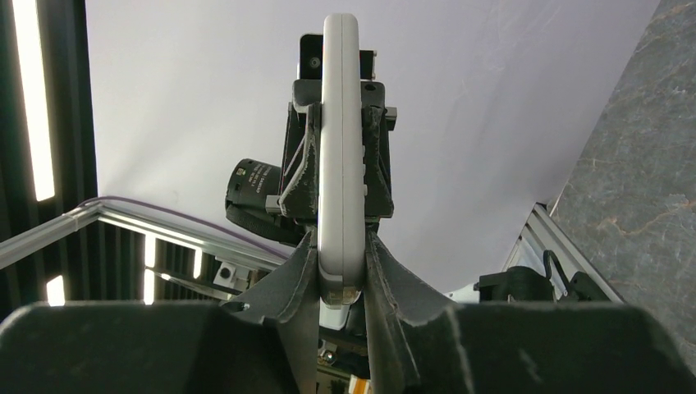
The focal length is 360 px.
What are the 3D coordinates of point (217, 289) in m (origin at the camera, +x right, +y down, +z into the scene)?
(-0.246, 0.176, 0.678)

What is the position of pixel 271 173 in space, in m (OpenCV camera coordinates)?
(-0.065, -0.021, 0.307)

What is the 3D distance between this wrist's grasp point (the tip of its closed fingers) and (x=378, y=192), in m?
0.04

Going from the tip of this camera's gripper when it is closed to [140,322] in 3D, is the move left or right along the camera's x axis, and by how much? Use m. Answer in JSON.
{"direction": "left", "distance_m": 0.018}

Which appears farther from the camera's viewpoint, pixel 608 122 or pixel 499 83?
pixel 499 83

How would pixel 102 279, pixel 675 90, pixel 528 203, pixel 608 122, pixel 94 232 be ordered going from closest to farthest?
pixel 675 90 < pixel 608 122 < pixel 528 203 < pixel 94 232 < pixel 102 279

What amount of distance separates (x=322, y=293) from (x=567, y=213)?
22.21 inches

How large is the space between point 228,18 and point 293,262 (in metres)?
0.66

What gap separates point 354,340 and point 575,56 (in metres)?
0.57

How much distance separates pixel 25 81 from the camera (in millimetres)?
1693

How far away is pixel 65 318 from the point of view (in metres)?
0.03

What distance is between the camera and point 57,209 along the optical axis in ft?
6.73

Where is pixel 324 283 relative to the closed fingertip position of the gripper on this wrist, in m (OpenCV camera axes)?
(-0.006, 0.011, -0.032)

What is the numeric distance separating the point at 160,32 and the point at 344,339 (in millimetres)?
645

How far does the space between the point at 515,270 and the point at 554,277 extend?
0.580 feet

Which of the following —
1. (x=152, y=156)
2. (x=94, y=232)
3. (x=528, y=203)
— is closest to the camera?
(x=528, y=203)

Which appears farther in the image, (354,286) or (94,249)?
(94,249)

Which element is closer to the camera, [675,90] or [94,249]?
[675,90]

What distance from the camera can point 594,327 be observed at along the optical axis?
3.2cm

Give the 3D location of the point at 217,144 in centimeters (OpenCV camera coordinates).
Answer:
(-26.8, -10.9, 73.3)

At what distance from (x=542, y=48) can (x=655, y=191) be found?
29.8 cm

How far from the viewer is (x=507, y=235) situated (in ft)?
2.32

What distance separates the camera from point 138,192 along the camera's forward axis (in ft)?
2.65

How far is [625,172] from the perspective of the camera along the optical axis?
0.45 metres

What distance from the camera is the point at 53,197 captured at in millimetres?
1999

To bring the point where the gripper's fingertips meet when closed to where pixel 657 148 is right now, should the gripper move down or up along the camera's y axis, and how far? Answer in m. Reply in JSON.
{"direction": "up", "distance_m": 0.075}

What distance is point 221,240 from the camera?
80.3cm
